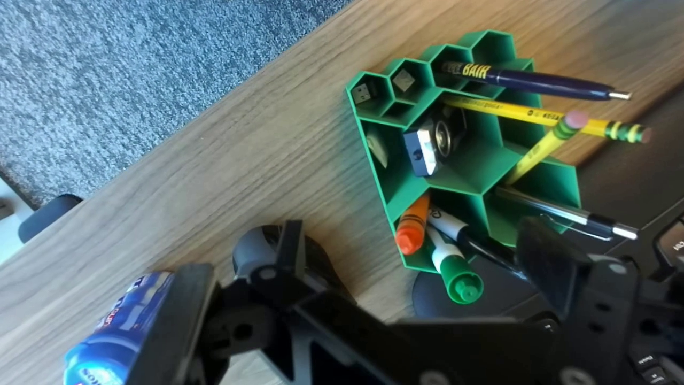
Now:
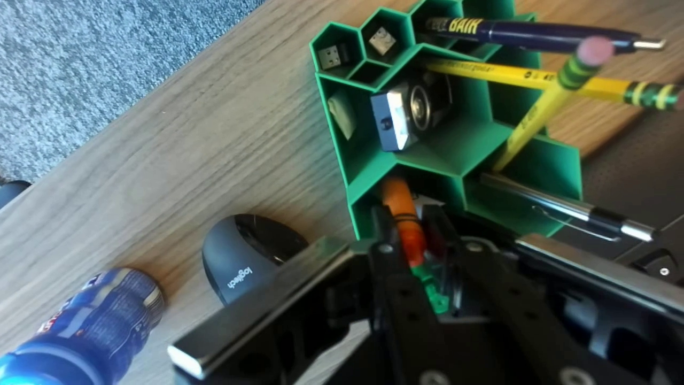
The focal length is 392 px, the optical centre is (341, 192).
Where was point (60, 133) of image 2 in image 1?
[73, 140]
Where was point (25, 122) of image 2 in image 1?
[39, 129]
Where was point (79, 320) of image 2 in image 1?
[134, 316]
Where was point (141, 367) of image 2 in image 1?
hidden
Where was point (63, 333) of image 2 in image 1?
[123, 327]
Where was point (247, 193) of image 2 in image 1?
[272, 206]
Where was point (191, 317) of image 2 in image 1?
hidden
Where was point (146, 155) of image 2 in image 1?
[186, 174]
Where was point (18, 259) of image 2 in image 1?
[70, 263]
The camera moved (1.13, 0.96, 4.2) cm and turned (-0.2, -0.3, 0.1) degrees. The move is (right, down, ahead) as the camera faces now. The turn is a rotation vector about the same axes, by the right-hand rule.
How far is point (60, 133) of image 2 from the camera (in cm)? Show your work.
Match in image 1: (73, 140)
Lens distortion: small
With the camera's turn undone = (73, 140) rotated by (0.2, 0.3, -0.1) degrees = (76, 139)
Parallax in x = 76 − 60 = 16 px
Pixels from centre = 76 − 341 = -265 px
Depth = (focal length × move right − pixels from centre × move ahead) / parallax = (392 × 1.13 − (-265) × 4.2) / 16 = (442.96 − (-1113)) / 16 = 1555.96 / 16 = 97.2 cm
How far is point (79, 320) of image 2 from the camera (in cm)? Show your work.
Match in image 1: (134, 316)
Lens distortion: small
With the camera's turn undone = (134, 316) rotated by (0.2, 0.3, -0.1) degrees = (137, 315)
Parallax in x = 137 − 79 = 58 px
Pixels from centre = 137 − 341 = -204 px
Depth = (focal length × move right − pixels from centre × move ahead) / parallax = (392 × 1.13 − (-204) × 4.2) / 58 = (442.96 − (-856.8)) / 58 = 1299.76 / 58 = 22.4 cm
